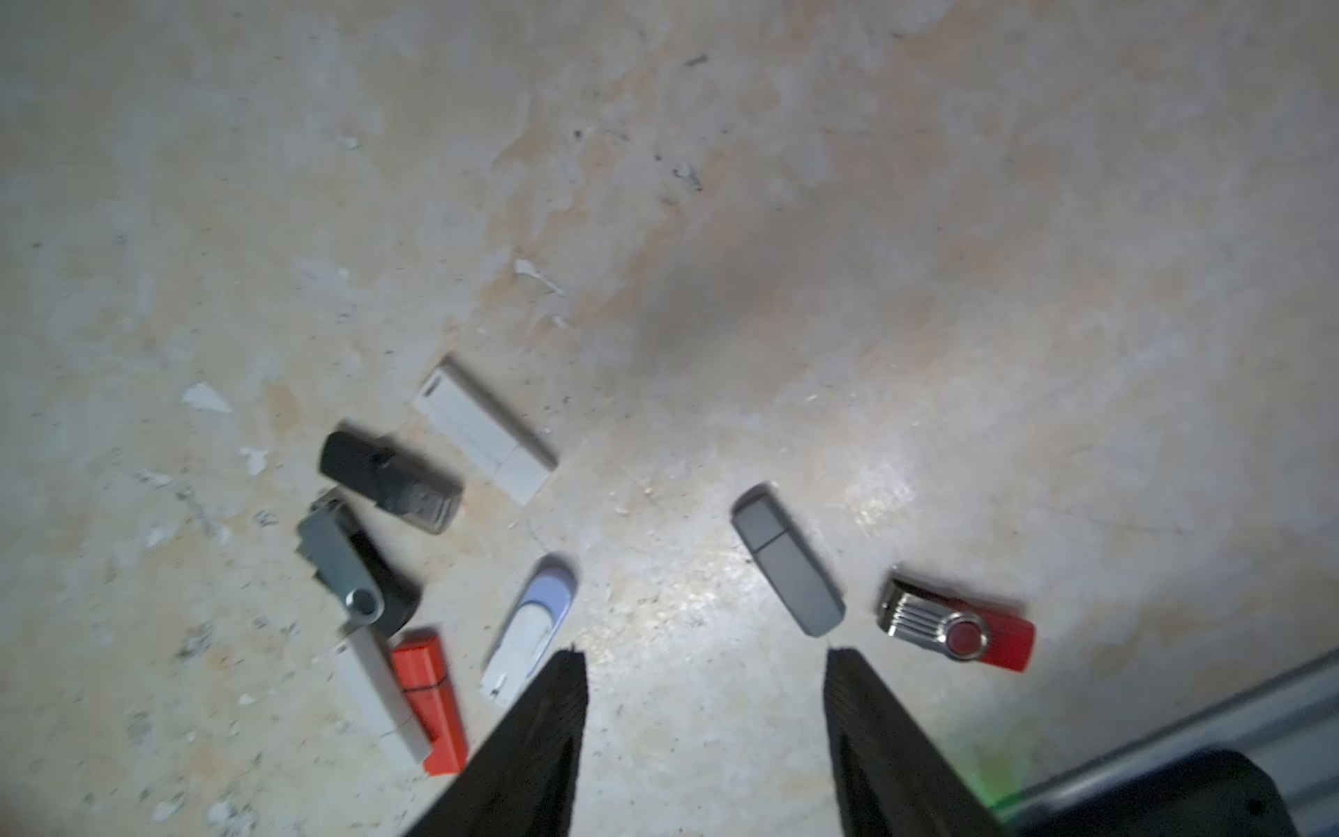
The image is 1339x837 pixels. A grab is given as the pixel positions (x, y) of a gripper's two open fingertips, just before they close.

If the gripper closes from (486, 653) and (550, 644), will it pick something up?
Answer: No

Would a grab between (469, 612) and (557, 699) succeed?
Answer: Yes

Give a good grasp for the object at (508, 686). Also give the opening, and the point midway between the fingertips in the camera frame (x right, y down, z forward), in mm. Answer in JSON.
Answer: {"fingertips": [[485, 603], [562, 665]], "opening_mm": 40, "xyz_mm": [-65, 87, 195]}

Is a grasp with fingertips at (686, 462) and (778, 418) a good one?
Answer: No

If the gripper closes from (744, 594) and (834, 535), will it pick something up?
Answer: Yes

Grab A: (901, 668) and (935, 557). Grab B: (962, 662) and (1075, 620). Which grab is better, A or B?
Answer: A

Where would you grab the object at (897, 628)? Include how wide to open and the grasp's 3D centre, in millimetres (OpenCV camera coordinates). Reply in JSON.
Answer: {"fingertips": [[936, 674], [971, 572]], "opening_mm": 41, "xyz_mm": [105, 76, 180]}

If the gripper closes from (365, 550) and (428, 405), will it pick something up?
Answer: No

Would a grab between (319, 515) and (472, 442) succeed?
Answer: No

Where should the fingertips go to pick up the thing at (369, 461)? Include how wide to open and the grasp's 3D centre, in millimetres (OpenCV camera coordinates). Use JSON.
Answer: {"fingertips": [[380, 519], [415, 440]], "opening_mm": 36, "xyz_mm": [-115, 26, 189]}

